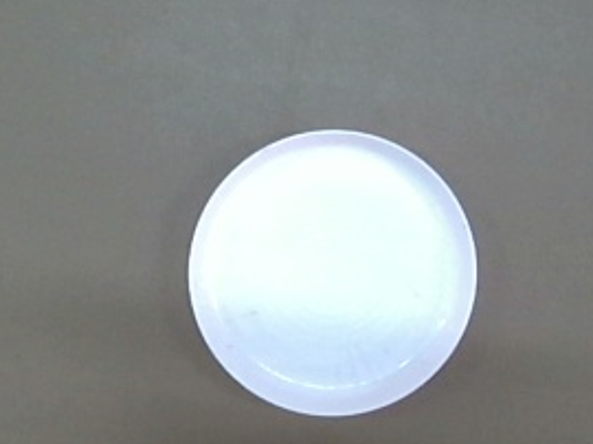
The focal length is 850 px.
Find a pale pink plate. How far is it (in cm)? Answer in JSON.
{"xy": [334, 273], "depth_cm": 56.1}
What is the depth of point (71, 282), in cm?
56.9
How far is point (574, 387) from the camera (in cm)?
57.5
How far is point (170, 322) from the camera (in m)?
0.572
